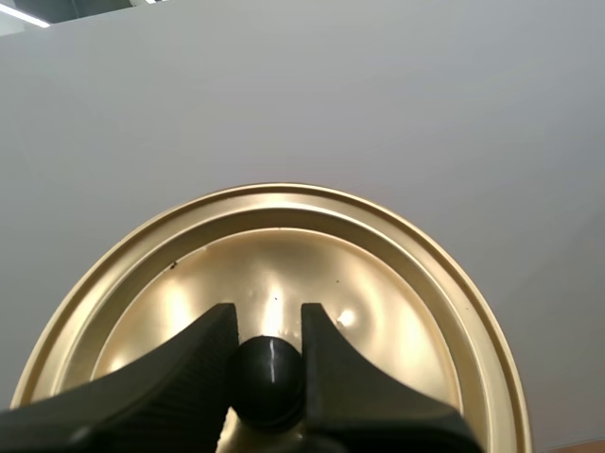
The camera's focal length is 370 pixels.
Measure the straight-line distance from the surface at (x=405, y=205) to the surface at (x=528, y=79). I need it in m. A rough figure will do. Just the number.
0.22
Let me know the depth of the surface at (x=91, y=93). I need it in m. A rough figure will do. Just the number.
0.44
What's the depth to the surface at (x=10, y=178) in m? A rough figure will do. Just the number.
0.46
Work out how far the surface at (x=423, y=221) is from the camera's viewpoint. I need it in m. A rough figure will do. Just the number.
0.50
